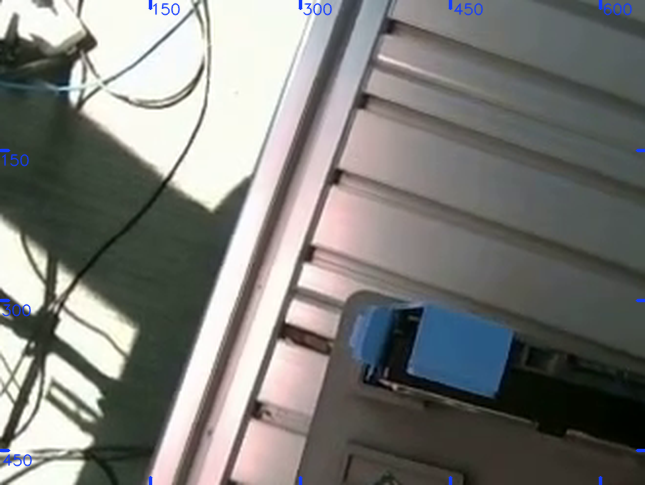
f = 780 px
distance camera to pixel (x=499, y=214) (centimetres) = 38
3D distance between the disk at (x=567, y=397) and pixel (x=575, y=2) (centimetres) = 25
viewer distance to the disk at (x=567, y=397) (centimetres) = 21
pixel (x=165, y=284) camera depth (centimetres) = 126
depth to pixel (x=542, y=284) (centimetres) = 37
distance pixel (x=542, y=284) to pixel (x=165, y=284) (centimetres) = 96
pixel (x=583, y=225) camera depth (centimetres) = 37
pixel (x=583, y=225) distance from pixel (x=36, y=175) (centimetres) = 110
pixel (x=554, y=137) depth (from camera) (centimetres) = 38
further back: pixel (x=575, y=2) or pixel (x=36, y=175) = pixel (x=36, y=175)
